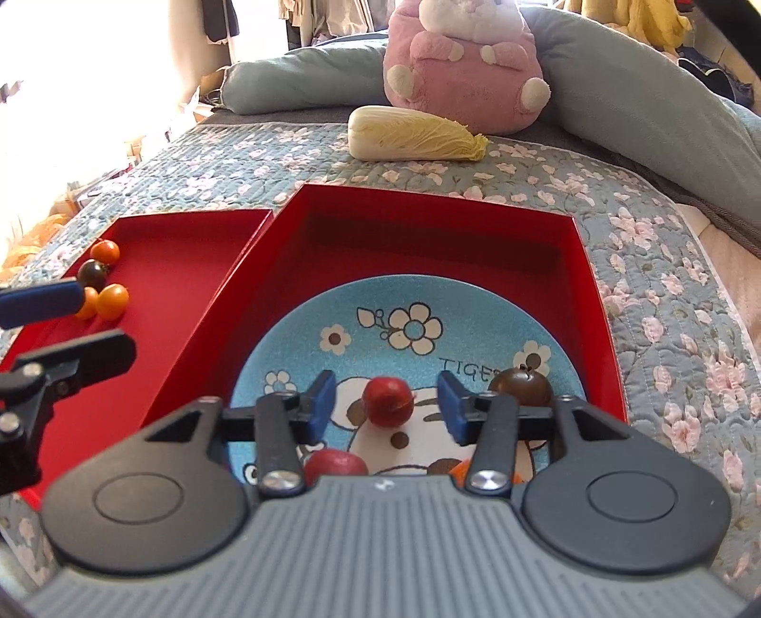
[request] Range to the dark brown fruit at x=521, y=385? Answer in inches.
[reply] 7.2 inches
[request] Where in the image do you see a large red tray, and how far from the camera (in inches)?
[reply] x=428, y=238, 11.9 inches
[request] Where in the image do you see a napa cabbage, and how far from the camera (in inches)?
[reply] x=414, y=133, 17.8 inches
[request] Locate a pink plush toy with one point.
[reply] x=464, y=62
